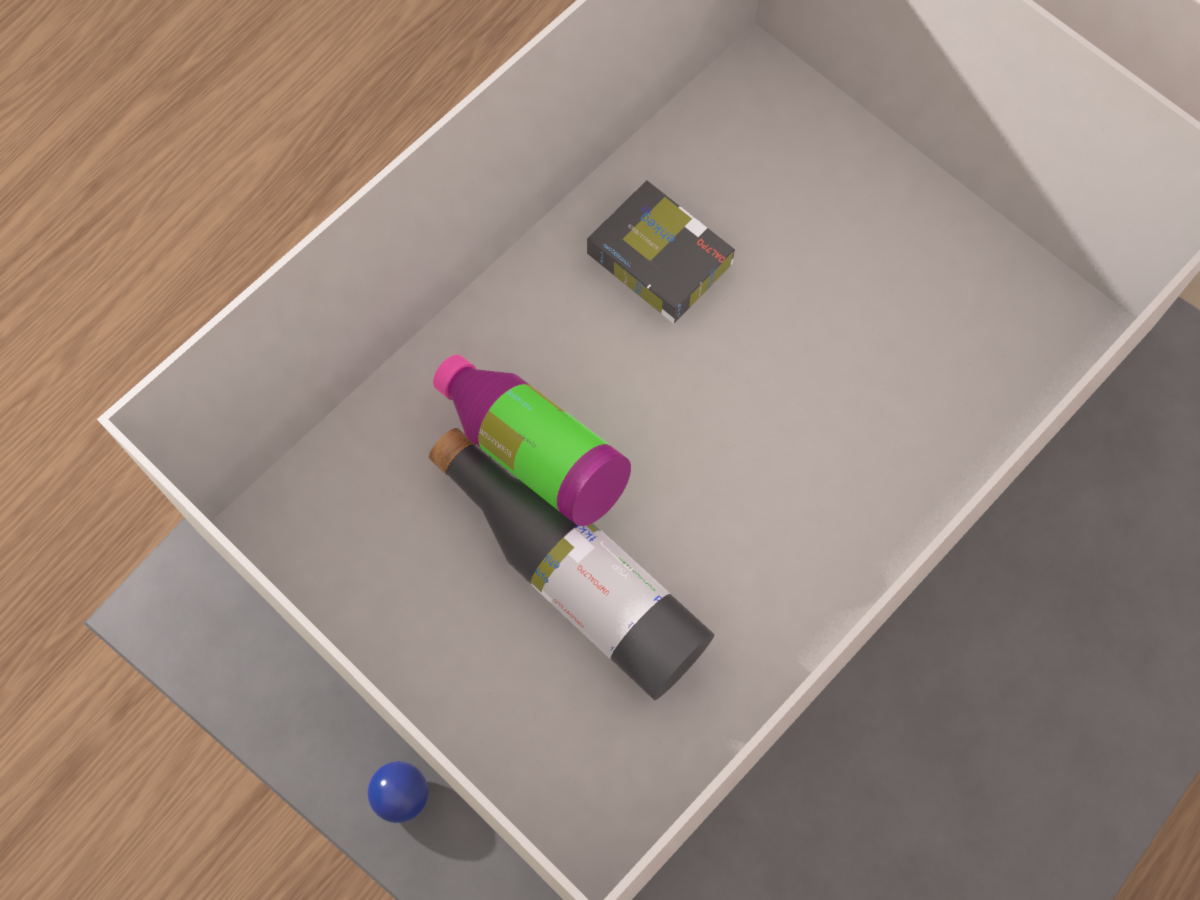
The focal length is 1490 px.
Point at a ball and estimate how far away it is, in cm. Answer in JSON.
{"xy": [398, 792], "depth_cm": 96.8}
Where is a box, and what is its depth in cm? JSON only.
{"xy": [660, 251], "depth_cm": 111.2}
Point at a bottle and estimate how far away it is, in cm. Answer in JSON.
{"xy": [535, 440], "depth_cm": 98.9}
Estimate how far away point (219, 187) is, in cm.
194.2
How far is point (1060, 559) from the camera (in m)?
1.06
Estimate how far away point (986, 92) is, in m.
1.05
